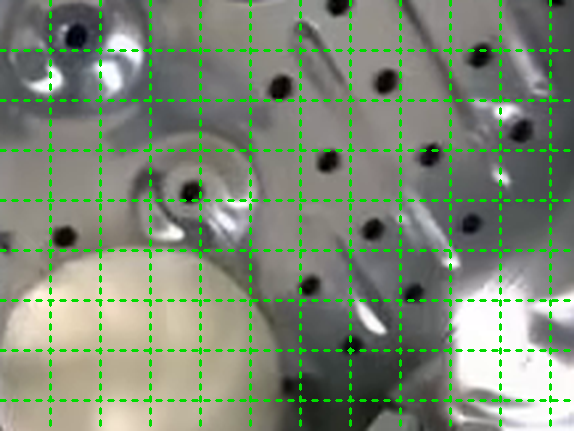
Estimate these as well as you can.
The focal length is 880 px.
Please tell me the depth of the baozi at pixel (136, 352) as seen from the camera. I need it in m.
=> 0.214
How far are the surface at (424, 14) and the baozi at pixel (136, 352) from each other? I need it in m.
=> 0.108
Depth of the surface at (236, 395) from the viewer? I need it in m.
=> 0.230
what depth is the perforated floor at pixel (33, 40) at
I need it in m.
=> 0.204
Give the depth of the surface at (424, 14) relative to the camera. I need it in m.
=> 0.224
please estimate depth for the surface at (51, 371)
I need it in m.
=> 0.223
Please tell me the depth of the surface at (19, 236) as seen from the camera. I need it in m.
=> 0.226
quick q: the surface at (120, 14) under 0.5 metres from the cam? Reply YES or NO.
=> YES
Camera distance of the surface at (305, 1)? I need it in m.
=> 0.215
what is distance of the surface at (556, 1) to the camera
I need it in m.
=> 0.234
